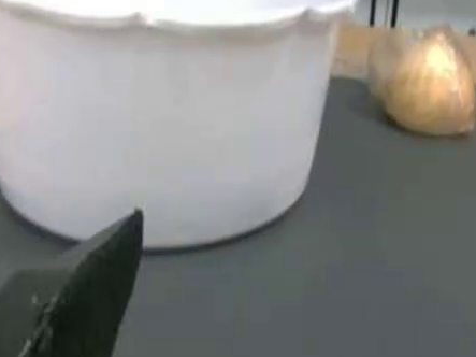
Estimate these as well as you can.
Exceeds 20 cm in width: the beige plastic-wrapped ball @ <421, 80>? Answer: No.
Could you estimate how far the white round plastic bowl @ <149, 77> is from the camera? Answer in centimetres. Answer: 22.6 cm.
